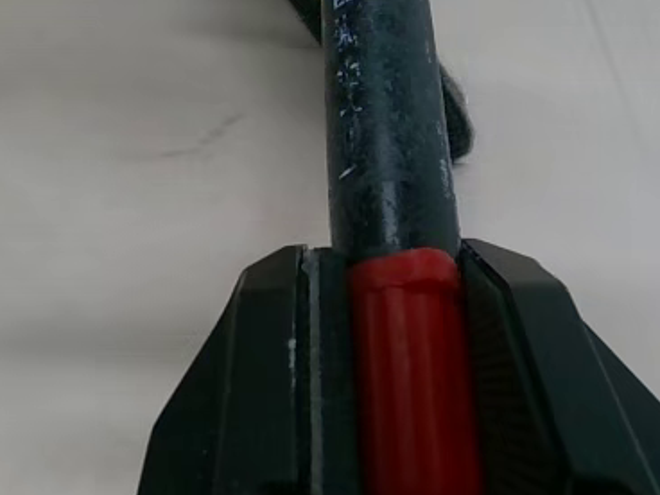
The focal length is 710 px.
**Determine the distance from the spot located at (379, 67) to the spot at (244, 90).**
127 mm

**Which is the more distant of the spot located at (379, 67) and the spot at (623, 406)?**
the spot located at (379, 67)

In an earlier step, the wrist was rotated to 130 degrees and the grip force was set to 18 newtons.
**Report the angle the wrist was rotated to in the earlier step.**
The wrist was rotated to 130 degrees.

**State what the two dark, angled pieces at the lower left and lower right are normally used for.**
gripping and holding objects

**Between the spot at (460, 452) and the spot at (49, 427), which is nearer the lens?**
the spot at (460, 452)

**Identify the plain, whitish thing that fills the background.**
It is a pale, flat surface.

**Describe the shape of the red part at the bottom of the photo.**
long and roughly cylindrical

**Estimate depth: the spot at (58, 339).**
182 mm

